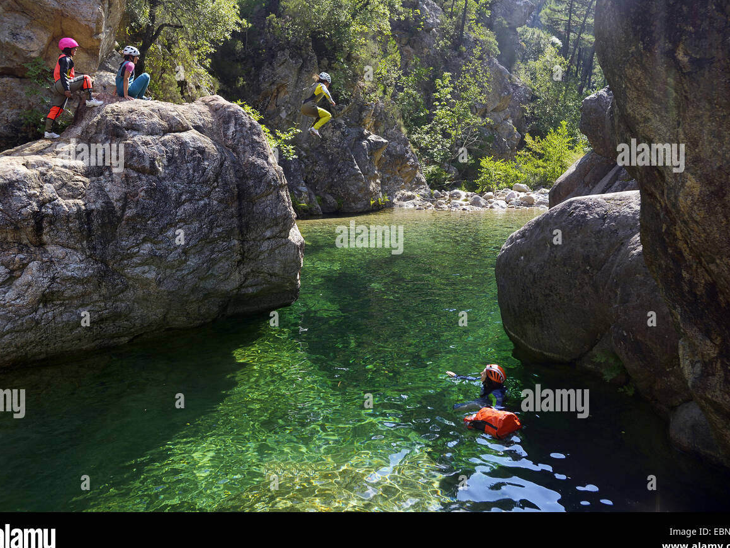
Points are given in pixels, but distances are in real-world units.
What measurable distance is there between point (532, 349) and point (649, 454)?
4.07 metres

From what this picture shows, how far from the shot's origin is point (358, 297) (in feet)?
56.6

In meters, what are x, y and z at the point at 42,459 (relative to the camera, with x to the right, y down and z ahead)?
(-4.96, 2.85, 7.95)

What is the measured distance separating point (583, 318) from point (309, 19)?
38.7 metres

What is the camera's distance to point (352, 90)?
142 ft

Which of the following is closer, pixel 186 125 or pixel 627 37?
pixel 627 37

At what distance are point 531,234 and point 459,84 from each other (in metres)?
54.6

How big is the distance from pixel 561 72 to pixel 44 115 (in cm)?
6905

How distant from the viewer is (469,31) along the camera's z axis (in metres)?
67.1

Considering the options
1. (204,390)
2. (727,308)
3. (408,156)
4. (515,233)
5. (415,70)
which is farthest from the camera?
(415,70)

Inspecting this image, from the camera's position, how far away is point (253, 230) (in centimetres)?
1423

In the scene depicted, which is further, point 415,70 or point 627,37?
point 415,70

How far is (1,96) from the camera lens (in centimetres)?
1421

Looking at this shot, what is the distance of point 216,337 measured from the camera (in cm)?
1351

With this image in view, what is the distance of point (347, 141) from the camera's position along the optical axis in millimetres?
41955

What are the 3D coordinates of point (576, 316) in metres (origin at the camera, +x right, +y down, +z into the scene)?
(4.33, 0.87, 10.43)

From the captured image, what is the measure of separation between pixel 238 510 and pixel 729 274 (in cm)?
649

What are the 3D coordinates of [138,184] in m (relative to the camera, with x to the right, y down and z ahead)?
(-5.40, -2.13, 12.23)

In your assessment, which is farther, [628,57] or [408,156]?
[408,156]

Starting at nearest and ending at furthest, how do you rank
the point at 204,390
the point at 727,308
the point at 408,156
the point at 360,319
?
the point at 727,308 → the point at 204,390 → the point at 360,319 → the point at 408,156

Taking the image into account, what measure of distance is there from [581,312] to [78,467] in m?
9.26

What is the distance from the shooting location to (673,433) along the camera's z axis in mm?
7913

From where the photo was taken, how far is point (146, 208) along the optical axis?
12.3 metres
